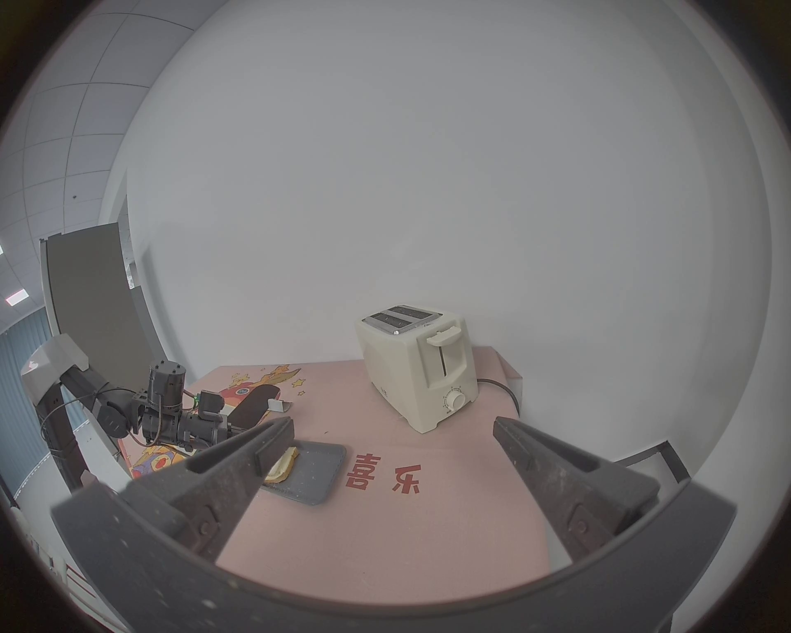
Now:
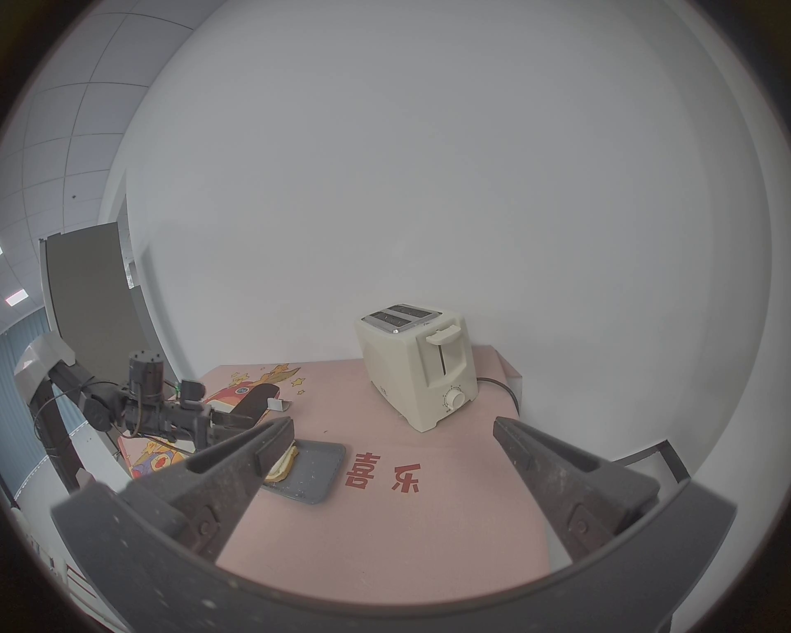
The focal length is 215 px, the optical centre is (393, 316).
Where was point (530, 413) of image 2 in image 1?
[530, 414]
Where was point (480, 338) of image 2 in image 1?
[481, 339]
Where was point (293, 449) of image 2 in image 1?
[293, 450]
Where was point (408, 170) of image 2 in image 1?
[409, 171]
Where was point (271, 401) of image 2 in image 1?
[271, 402]
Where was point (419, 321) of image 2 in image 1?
[419, 322]
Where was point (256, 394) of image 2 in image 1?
[256, 395]
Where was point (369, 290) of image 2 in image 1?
[369, 291]
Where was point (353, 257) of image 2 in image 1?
[353, 258]
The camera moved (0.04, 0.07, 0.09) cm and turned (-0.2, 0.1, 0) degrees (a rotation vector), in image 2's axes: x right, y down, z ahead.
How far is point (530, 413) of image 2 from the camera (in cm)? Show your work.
Same point in image 1: (530, 414)
Lens distortion: too large to triangulate
Estimated depth ≈ 52.4 cm
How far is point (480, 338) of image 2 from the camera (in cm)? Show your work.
Same point in image 1: (481, 339)
Lens distortion: small
With the camera's turn undone = (481, 339) rotated by (0.2, -0.1, 0) degrees = (481, 338)
Parallax in x = 481 - 480 = 1 px, too small to triangulate
Estimated depth ≈ 49.9 cm
